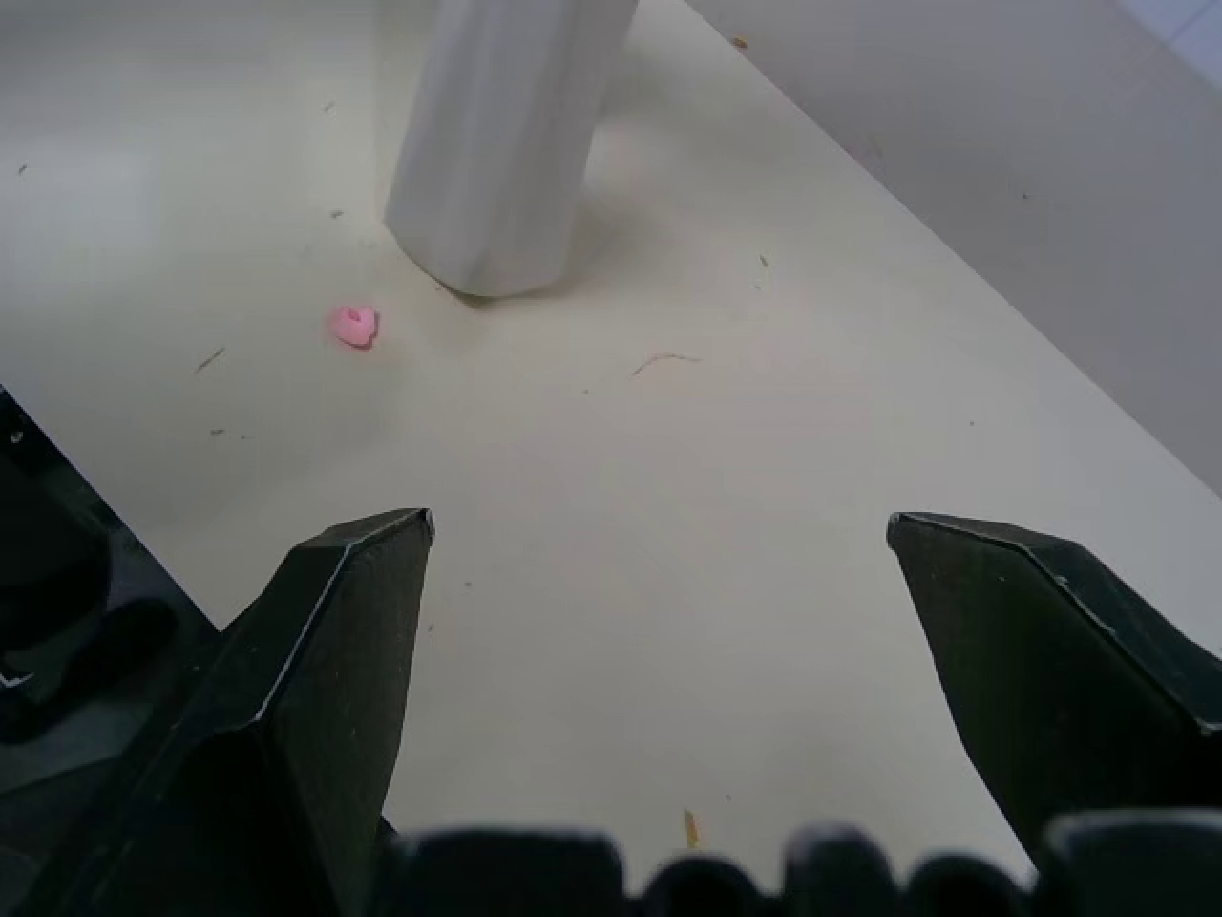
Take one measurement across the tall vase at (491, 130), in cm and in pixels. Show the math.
Actual size ≈ 6.1 cm
Opposite edges: (412, 108), (586, 157)
Size in pixels = √((586 - 412)² + (157 - 108)²) = 181 px
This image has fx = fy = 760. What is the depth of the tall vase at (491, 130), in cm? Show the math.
Distance = focal length × actual size / size in pixels = 760 × 6.1 / 181 = 25.6 cm
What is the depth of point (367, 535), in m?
0.081
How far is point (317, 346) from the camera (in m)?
0.276
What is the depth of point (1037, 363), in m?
0.412
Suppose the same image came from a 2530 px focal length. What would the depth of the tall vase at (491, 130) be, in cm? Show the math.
Distance = focal length × actual size / size in pixels = 2530 × 6.1 / 181 = 85.3 cm
